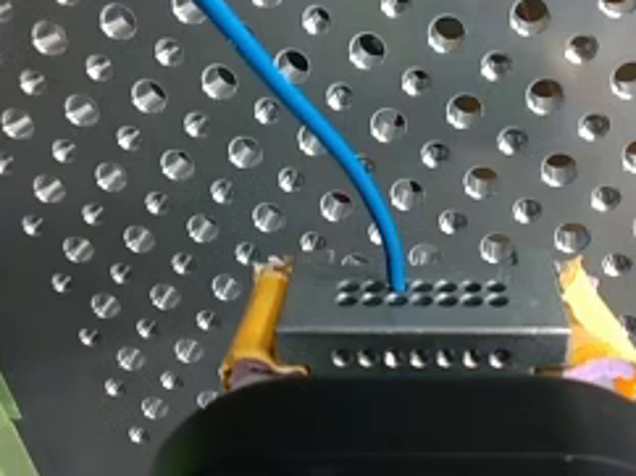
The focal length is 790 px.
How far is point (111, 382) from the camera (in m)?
0.257
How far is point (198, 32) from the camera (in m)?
0.198
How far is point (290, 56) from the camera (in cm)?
20.3
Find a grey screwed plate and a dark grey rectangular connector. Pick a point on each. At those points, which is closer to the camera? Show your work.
Grey screwed plate: at (616, 38), depth ≈ 18.5 cm
Dark grey rectangular connector: at (482, 324), depth ≈ 11.0 cm
Depths: 11.0 < 18.5
Closer to the camera: dark grey rectangular connector
